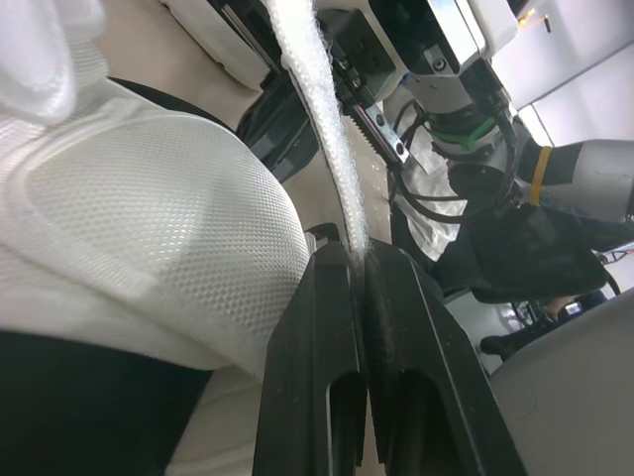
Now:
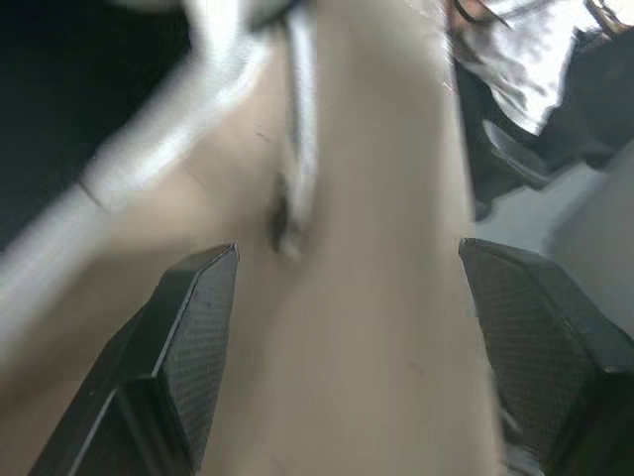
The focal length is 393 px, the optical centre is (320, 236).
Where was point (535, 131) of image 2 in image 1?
[436, 259]
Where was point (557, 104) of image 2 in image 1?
[453, 239]
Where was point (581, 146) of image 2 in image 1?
[472, 282]
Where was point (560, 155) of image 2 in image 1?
[455, 286]
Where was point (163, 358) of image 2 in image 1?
on the gripper
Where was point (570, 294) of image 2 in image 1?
on the gripper
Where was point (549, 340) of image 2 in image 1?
on the gripper
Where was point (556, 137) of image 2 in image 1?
[453, 270]
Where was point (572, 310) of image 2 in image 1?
on the gripper
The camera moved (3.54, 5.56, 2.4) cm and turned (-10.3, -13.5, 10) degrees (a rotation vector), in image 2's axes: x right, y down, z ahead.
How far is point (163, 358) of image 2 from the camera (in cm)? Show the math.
Match in image 1: it moves with the camera, so can't triangulate
Depth by eye ≈ 6.0 cm
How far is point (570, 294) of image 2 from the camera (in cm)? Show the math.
Match in image 1: it moves with the camera, so can't triangulate
Depth by eye ≈ 6.9 cm
